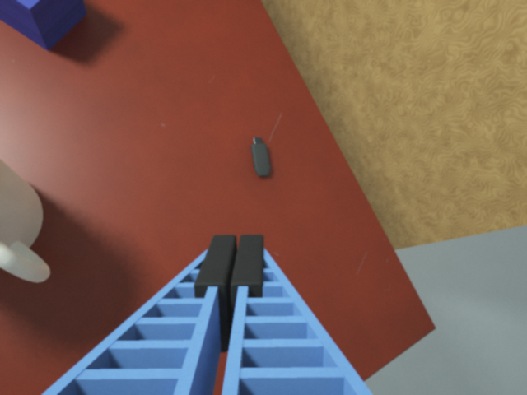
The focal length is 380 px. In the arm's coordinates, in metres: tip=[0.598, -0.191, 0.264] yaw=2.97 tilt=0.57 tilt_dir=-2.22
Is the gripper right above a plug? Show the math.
Plug: pixel (260, 157)
Going straight down, the gripper lands at: (190, 280)
Offset right in the image ~ 0.058 m
Offset up in the image ~ 0.110 m
Image right, in the arm's axes = (cos(yaw), sin(yaw)) = (cos(2.97), sin(2.97)) = (-0.985, 0.171)
Image up, in the arm's axes = (-sin(yaw), cos(yaw)) = (-0.171, -0.985)
Move = offset right * image right + offset up * image up = 0.058 * (-0.985, 0.171) + 0.110 * (-0.171, -0.985) = (-0.076, -0.098) m
Target = tip + move = (0.598, -0.191) + (-0.076, -0.098) = (0.522, -0.289) m
Length of the move = sqrt((-0.076)**2 + (-0.098)**2) = 0.124 m
Lined up (within 0.02 m)? 0.124 >= 0.02, so no
